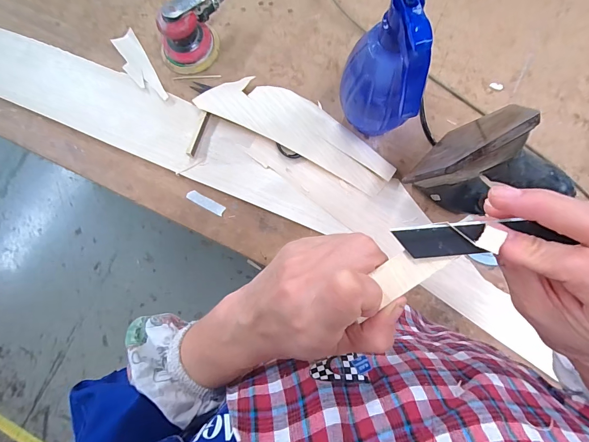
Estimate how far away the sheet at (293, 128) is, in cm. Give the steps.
Edges: (217, 86), (393, 176)
Real size ≈ 36.1 cm
Size in pixels = √((393 - 217)² + (176 - 86)²) = 198 px
Focal length ≈ 330 px
Depth = focal length · real size / size in pixels = 330 · 36.1 / 198 = 60.2 cm
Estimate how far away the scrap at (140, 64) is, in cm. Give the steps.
Edges: (128, 30), (166, 100)
Real size ≈ 16.1 cm
Size in pixels = √((166 - 128)² + (100 - 30)²) = 80 px
Depth = focal length · real size / size in pixels = 330 · 16.1 / 80 = 66.4 cm
